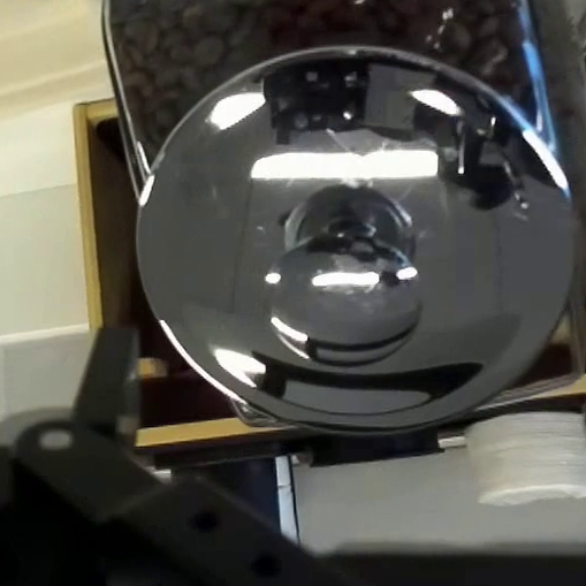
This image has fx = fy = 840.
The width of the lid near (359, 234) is 13.1 cm.
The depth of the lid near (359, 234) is 24.0 cm.
